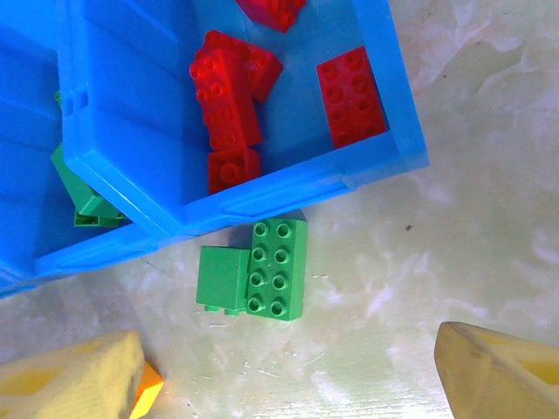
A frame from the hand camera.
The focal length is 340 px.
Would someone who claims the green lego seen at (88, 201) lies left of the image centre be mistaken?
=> no
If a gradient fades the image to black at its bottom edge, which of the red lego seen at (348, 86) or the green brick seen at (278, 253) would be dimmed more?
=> the green brick
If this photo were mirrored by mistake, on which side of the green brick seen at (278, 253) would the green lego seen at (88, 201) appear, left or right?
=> right
